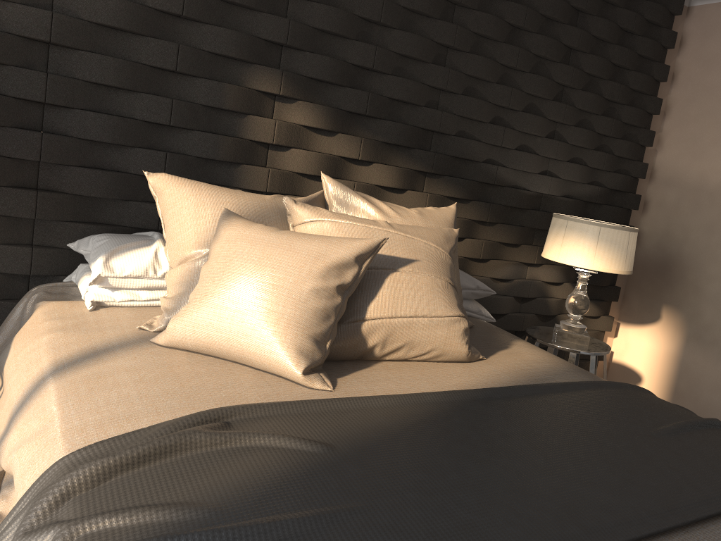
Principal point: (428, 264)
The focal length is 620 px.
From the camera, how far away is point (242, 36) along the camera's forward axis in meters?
2.39

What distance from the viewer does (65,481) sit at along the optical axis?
1.00 metres

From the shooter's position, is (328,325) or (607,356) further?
(607,356)

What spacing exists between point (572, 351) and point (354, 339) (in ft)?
5.25

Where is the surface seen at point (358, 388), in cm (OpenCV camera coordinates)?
(-18, 32, 159)

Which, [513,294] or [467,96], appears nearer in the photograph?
[467,96]

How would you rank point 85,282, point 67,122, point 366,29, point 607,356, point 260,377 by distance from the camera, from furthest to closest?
1. point 607,356
2. point 366,29
3. point 67,122
4. point 85,282
5. point 260,377

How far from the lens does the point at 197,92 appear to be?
236 cm

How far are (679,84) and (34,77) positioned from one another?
11.4 ft

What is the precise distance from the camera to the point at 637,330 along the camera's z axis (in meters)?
4.05

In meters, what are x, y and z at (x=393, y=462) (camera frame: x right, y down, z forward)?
(-0.07, 0.38, 1.19)

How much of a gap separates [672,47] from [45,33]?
3289 millimetres

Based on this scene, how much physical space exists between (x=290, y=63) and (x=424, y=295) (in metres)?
1.28

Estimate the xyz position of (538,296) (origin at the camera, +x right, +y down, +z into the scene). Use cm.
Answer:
(64, 19, 361)

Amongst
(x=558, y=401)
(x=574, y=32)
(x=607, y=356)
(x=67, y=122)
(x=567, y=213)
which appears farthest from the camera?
(x=607, y=356)

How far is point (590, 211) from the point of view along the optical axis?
12.2 ft

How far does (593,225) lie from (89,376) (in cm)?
223

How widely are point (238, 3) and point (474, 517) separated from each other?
6.87 ft

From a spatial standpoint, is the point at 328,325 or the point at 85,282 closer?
the point at 328,325

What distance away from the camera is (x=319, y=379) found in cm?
154

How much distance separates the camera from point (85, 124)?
217cm

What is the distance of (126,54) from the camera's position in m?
2.22

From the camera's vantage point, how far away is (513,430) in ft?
4.76
